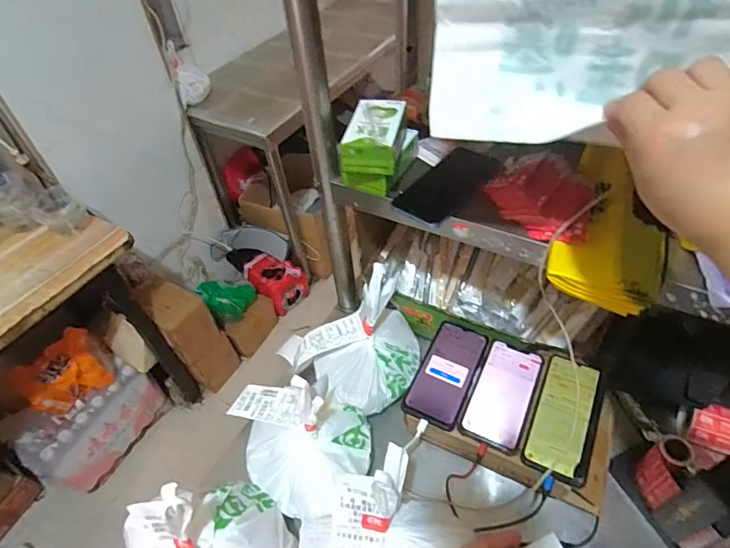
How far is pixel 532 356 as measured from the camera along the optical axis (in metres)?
0.655

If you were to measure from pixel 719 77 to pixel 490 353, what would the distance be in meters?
0.457

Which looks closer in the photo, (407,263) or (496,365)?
(496,365)

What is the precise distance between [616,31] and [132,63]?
51.81 inches

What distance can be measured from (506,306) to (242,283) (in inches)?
47.93

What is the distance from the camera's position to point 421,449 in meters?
0.670

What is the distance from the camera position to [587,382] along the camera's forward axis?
62.6 centimetres

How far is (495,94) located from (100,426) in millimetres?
1480

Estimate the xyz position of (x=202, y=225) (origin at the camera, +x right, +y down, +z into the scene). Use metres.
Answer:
(-0.601, -0.179, 1.656)

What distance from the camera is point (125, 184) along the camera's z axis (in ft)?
4.431

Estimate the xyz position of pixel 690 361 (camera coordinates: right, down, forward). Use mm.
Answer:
(474, 127, 652)

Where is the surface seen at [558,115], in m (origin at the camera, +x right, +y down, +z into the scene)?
(0.159, -0.130, 0.367)

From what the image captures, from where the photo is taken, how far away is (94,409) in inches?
53.43

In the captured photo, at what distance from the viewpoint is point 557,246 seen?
1.652 feet

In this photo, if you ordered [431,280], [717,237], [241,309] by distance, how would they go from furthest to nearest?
[241,309] → [431,280] → [717,237]

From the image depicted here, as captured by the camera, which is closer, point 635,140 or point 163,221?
point 635,140

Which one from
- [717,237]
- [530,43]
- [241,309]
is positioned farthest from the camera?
[241,309]

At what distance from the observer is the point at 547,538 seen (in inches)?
22.81

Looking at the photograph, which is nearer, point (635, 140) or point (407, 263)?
point (635, 140)

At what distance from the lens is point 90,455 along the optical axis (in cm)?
135.4

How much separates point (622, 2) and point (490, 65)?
9.7 cm

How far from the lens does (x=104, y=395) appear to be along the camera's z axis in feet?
4.509

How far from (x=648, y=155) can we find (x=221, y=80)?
157.6cm
